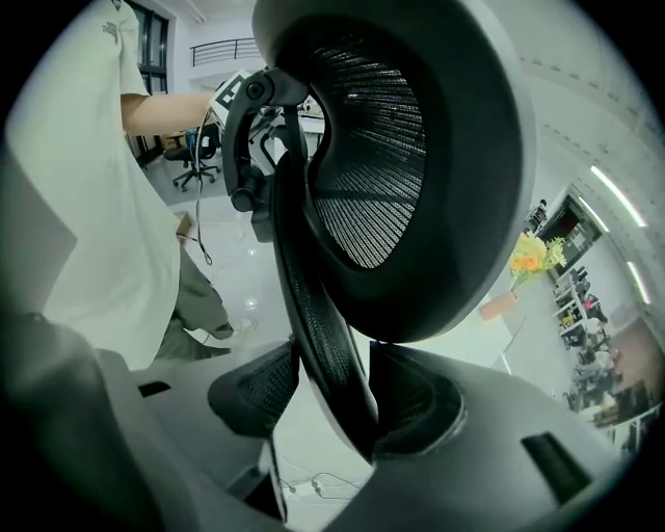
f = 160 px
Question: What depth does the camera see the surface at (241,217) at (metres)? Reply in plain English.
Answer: It's about 1.55 m away.

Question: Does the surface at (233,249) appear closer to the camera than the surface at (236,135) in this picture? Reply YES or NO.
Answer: NO

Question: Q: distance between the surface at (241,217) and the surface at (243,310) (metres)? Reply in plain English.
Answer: About 1.07 m apart.

